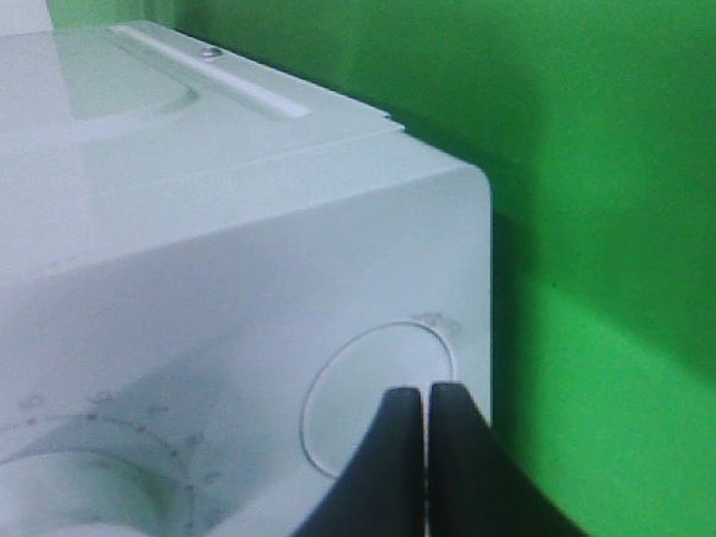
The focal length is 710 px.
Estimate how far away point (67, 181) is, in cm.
13.1
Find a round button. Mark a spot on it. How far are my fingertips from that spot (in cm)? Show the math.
Where the fingertips would meet: pixel (410, 437), depth ≈ 12.0 cm
Round button: pixel (395, 355), depth ≈ 13.2 cm
Ahead = object depth - fingertip depth = 13.2 - 12.0 = 1.2 cm
Right of the fingertips ≈ -0.3 cm
Down from the fingertips ≈ -1.2 cm
Distance = √(ahead² + right² + down²) = √(1.2² + (-0.3)² + (-1.2)²) = 1.7 cm
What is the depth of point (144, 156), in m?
0.14
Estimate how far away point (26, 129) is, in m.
0.16
